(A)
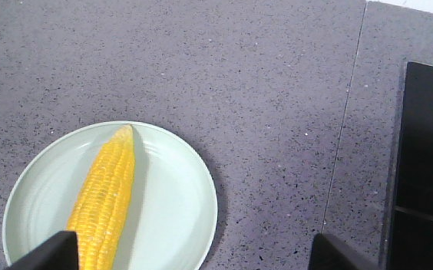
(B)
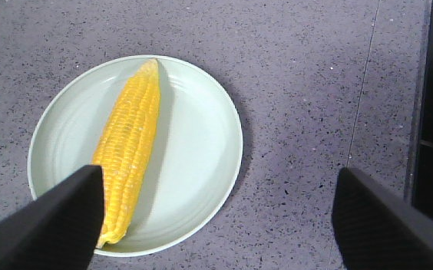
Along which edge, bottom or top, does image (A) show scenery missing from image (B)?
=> top
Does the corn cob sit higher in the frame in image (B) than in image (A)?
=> yes
